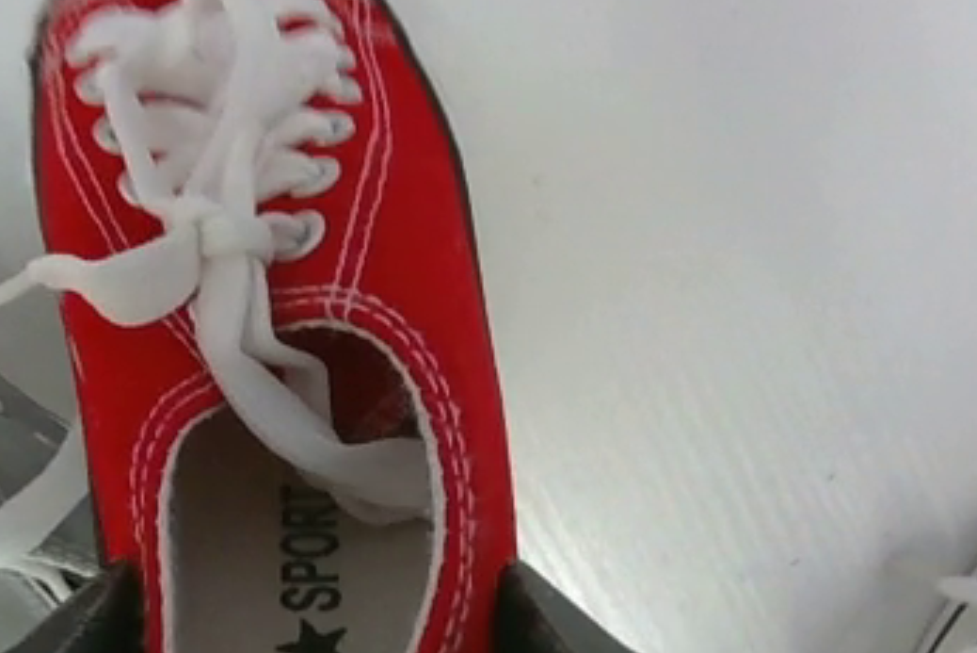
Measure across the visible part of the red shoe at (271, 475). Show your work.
Physical size ≈ 5.2 cm
Endpoints: (98, 504), (505, 438)
Apparent size = √((505 − 98)² + (504 − 438)²) = 412 px
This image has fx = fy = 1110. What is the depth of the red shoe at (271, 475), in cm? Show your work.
Distance = focal length × physical size / apparent size = 1110 × 5.2 / 412 = 14.0 cm
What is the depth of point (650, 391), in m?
0.28
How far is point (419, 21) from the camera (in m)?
0.28
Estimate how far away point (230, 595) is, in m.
0.14
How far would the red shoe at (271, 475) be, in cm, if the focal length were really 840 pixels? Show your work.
Distance = focal length × physical size / apparent size = 840 × 5.2 / 412 = 10.6 cm
